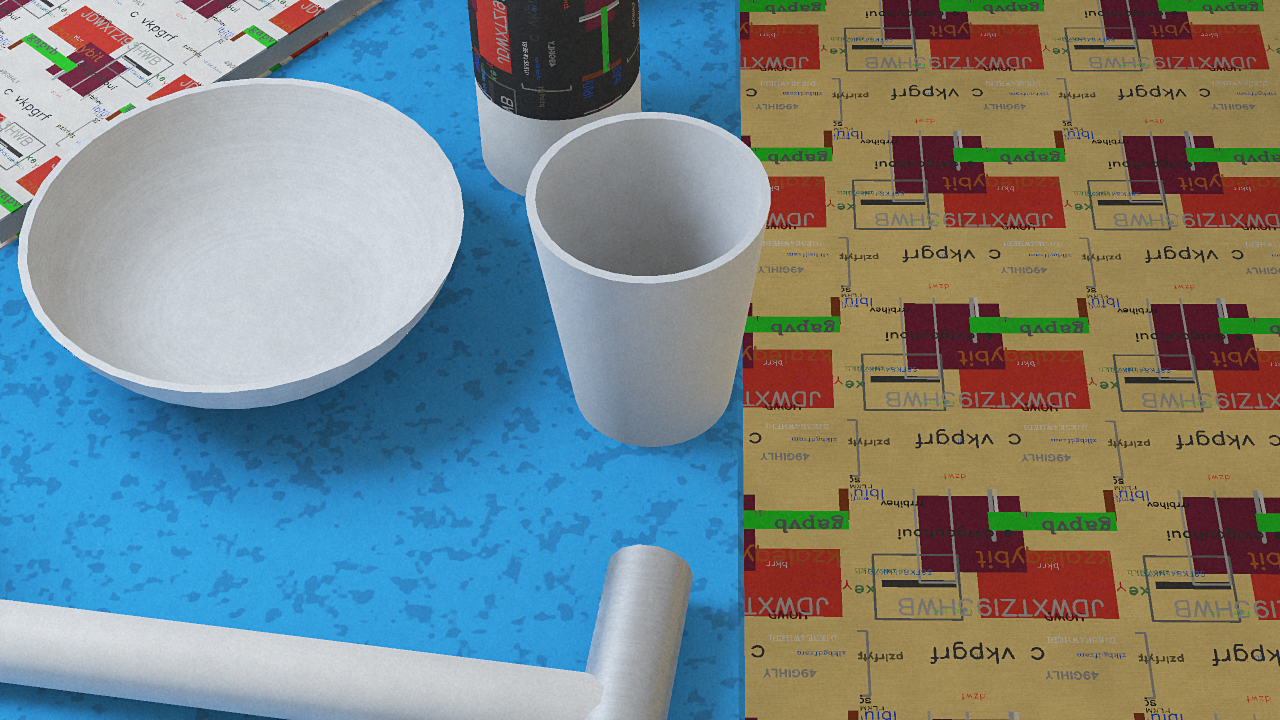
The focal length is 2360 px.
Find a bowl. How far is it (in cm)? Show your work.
Pixel: (242, 241)
Opposite edges: (19, 243), (459, 243)
Span in pixels = 459 − 19 = 440 px
Physical span ≈ 14.8 cm
Distance = focal length × physical span ÷ span in pixels = 2360 × 14.8 ÷ 440 = 79.4 cm
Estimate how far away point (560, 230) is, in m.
0.762
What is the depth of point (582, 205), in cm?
76.8
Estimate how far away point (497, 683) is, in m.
0.691
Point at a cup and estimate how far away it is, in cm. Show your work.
Pixel: (650, 223)
Opposite edges: (626, 114), (708, 428)
Span in pixels = √((708 − 626)² + (428 − 114)²) = 325 px
Physical span ≈ 10.8 cm
Distance = focal length × physical span ÷ span in pixels = 2360 × 10.8 ÷ 325 = 78.4 cm
